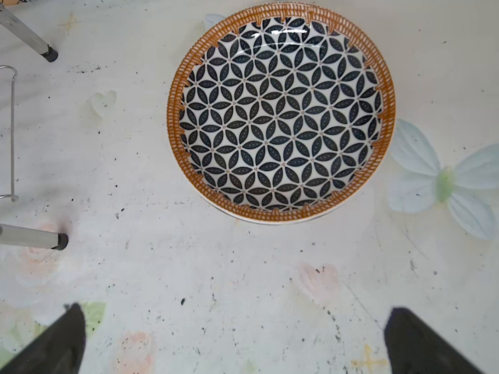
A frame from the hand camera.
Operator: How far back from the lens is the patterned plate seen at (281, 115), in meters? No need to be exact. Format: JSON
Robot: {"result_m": 0.30}
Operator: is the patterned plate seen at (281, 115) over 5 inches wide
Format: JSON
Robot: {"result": true}
